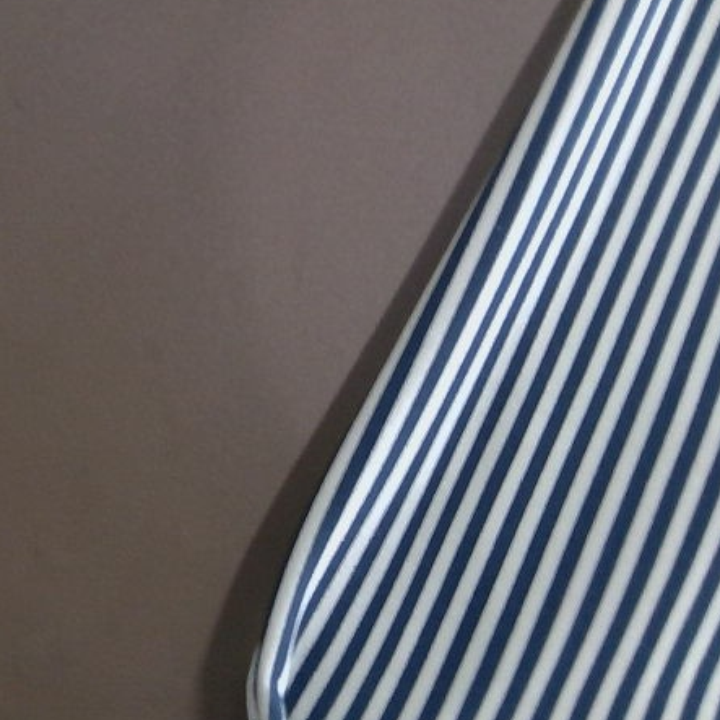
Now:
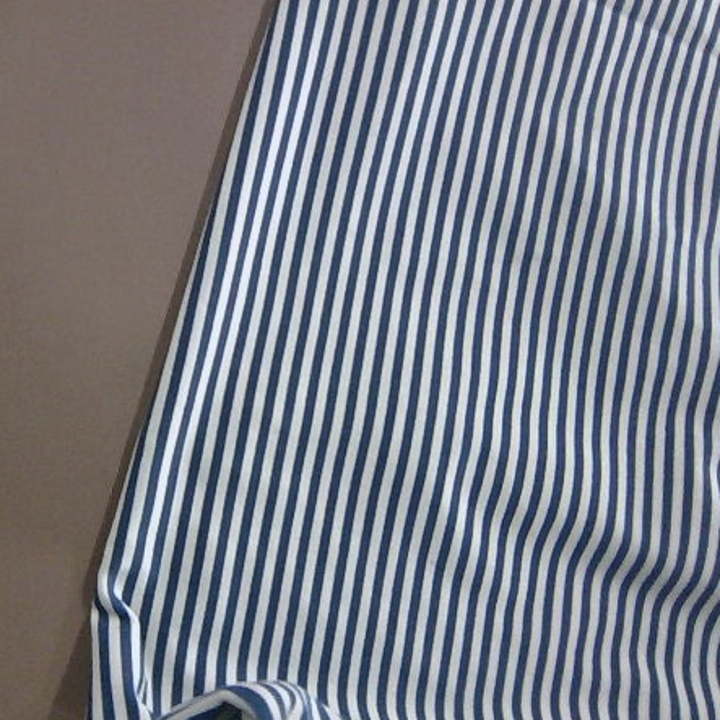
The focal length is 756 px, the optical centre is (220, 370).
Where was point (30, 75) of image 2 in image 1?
out of view
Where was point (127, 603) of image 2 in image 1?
moved
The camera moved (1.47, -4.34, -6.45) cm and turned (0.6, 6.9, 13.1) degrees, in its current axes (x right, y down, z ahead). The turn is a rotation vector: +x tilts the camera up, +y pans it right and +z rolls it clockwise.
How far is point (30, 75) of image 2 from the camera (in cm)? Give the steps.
In image 1: out of view, so can't triangulate
Depth ~ 23.2 cm
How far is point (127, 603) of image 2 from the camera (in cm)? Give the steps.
In image 1: it moved, so can't triangulate
Depth ~ 22.3 cm
